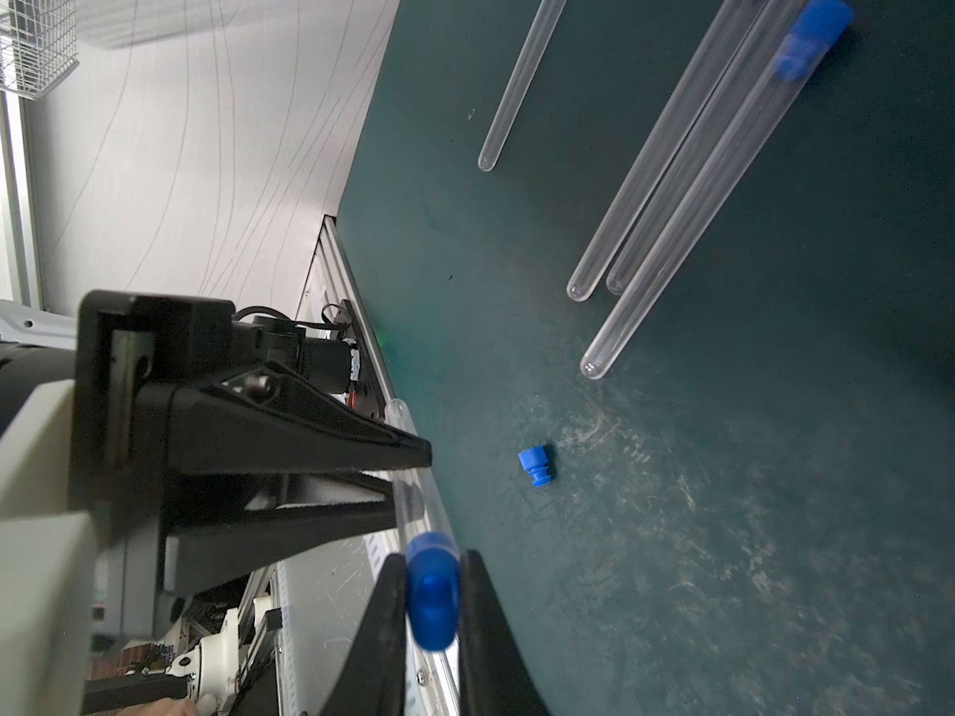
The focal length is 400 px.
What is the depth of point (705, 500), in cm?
17.2
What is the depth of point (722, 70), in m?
0.184
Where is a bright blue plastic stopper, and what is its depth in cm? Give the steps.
Position in the image: (432, 589)
Edge pixels: (407, 592), (460, 591)
Size in pixels = √((460 - 407)² + (592 - 591)²) = 53 px
Physical size ≈ 1.1 cm
Distance = focal length · physical size / size in pixels = 400 · 1.1 / 53 = 8.3 cm
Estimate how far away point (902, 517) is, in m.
0.126
